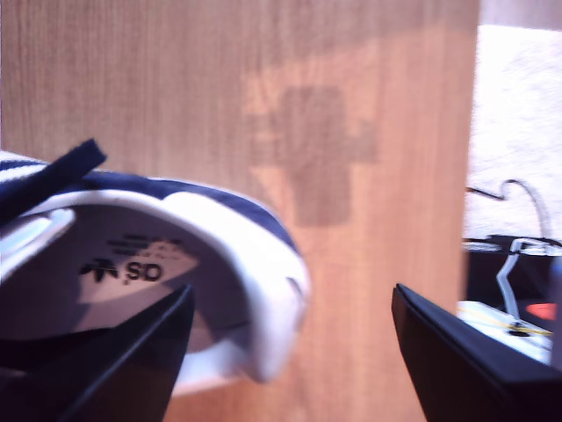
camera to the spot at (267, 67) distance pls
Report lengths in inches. 8.5 in
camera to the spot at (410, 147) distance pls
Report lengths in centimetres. 22.2 cm
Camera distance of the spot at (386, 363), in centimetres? 22.6 cm
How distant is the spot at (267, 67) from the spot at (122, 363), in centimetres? 17.1 cm
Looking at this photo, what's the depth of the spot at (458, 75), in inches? 8.7 in
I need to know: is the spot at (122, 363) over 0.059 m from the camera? yes
